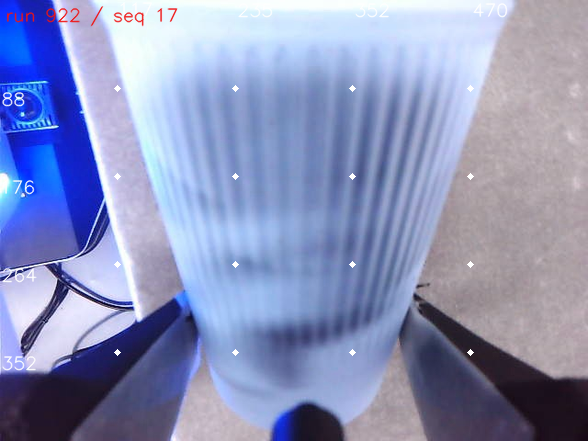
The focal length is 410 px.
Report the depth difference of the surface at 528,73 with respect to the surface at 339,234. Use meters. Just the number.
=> 0.119
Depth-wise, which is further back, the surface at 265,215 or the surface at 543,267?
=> surface at 543,267
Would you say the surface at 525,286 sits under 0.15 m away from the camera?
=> No.
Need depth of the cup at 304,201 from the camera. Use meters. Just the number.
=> 0.070
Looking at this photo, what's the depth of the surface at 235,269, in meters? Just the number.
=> 0.082
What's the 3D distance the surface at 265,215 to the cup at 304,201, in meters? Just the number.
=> 0.007
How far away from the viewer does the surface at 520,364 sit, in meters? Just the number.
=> 0.088
